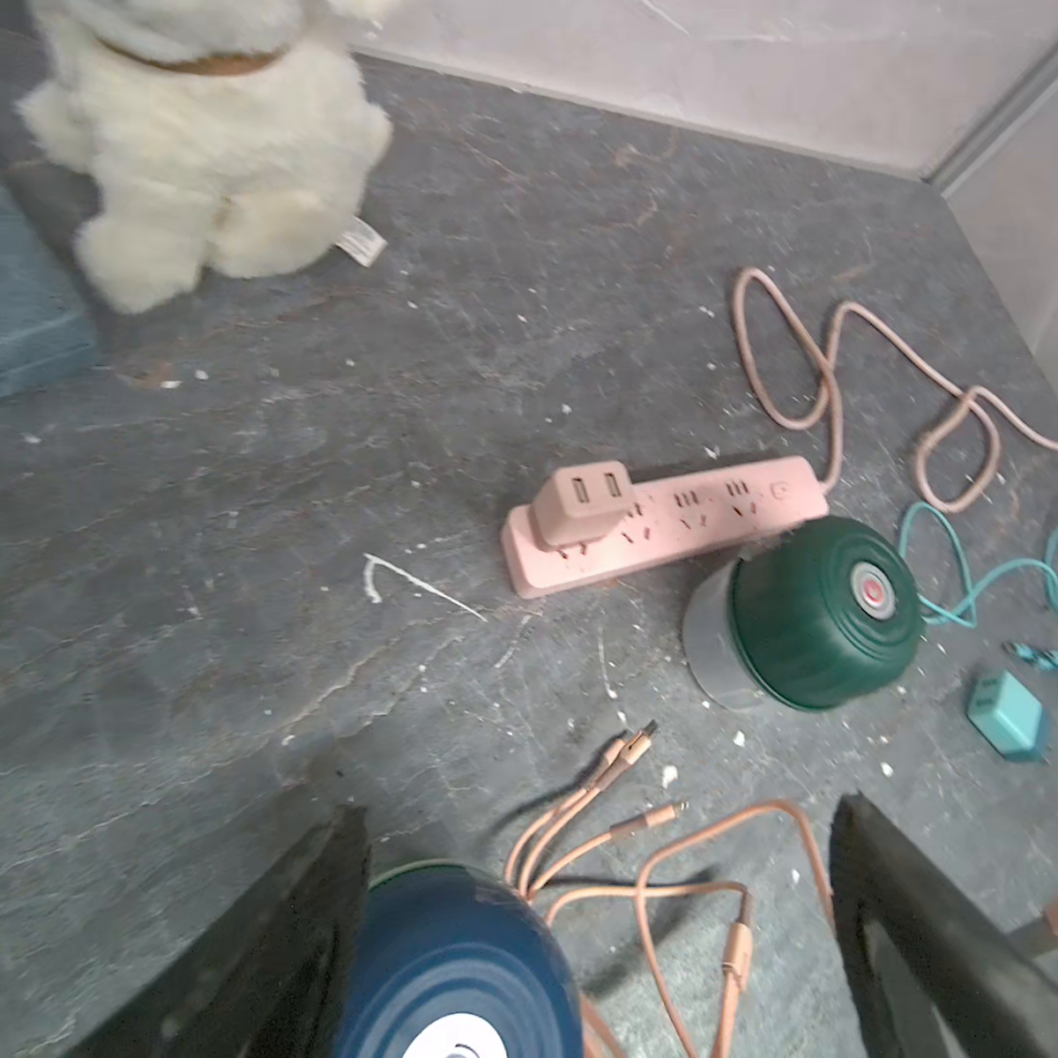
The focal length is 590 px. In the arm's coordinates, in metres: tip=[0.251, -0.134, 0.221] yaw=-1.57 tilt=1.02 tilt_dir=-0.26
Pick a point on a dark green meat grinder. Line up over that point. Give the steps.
Dark green meat grinder: pixel (809, 614)
Spot straight below the gripper: (418, 848)
Error right in the picture ≈ 0.146 m
Error up in the picture ≈ 0.086 m
Picture right, in the arm's axes = (cos(yaw), sin(yaw)) = (cos(-1.57), sin(-1.57)) = (0.001, -1.000)
Picture up, in the arm's axes = (-sin(yaw), cos(yaw)) = (1.000, 0.001)
Move = error right × picture right + error up × picture up = 0.146 × (0.001, -1.000) + 0.086 × (1.000, 0.001) = (0.086, -0.146) m
New position = tip + move = (0.251, -0.134) + (0.086, -0.146) = (0.337, -0.280) m
Length of the move = √(0.086² + (-0.146)²) = 0.169 m
Lined up before moving (within 0.02 m)? 0.169 ≥ 0.02, so no
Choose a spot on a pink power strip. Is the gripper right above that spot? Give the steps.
Pink power strip: pixel (668, 522)
Spot straight below the gripper: (418, 848)
Error right in the picture ≈ 0.119 m
Error up in the picture ≈ 0.160 m
Picture right, in the arm's axes = (cos(yaw), sin(yaw)) = (cos(-1.57), sin(-1.57)) = (0.001, -1.000)
Picture up, in the arm's axes = (-sin(yaw), cos(yaw)) = (1.000, 0.001)
Move = error right × picture right + error up × picture up = 0.119 × (0.001, -1.000) + 0.160 × (1.000, 0.001) = (0.160, -0.119) m
New position = tip + move = (0.251, -0.134) + (0.160, -0.119) = (0.411, -0.253) m
Length of the move = √(0.160² + (-0.119)²) = 0.199 m
Lined up (within 0.02 m)? 0.199 ≥ 0.02, so no
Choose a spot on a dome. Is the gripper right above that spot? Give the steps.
Dome: pixel (452, 972)
Spot straight below the gripper: (418, 848)
Error right in the picture ≈ -0.002 m
Error up in the picture ≈ -0.029 m
Picture right, in the arm's axes = (cos(yaw), sin(yaw)) = (cos(-1.57), sin(-1.57)) = (0.001, -1.000)
Picture up, in the arm's axes = (-sin(yaw), cos(yaw)) = (1.000, 0.001)
Move = error right × picture right + error up × picture up = -0.002 × (0.001, -1.000) + (-0.029) × (1.000, 0.001) = (-0.029, 0.002) m
New position = tip + move = (0.251, -0.134) + (-0.029, 0.002) = (0.222, -0.132) m
Length of the move = √((-0.029)² + 0.002²) = 0.029 m
Lined up (within 0.02 m)? 0.029 ≥ 0.02, so no
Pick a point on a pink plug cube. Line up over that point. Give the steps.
Pink plug cube: pixel (584, 500)
Spot straight below the gripper: (418, 848)
Error right in the picture ≈ 0.048 m
Error up in the picture ≈ 0.137 m
Picture right, in the arm's axes = (cos(yaw), sin(yaw)) = (cos(-1.57), sin(-1.57)) = (0.001, -1.000)
Picture up, in the arm's axes = (-sin(yaw), cos(yaw)) = (1.000, 0.001)
Move = error right × picture right + error up × picture up = 0.048 × (0.001, -1.000) + 0.137 × (1.000, 0.001) = (0.137, -0.048) m
New position = tip + move = (0.251, -0.134) + (0.137, -0.048) = (0.388, -0.182) m
Length of the move = √(0.137² + (-0.048)²) = 0.145 m
Lined up before moving (within 0.02 m)? 0.145 ≥ 0.02, so no
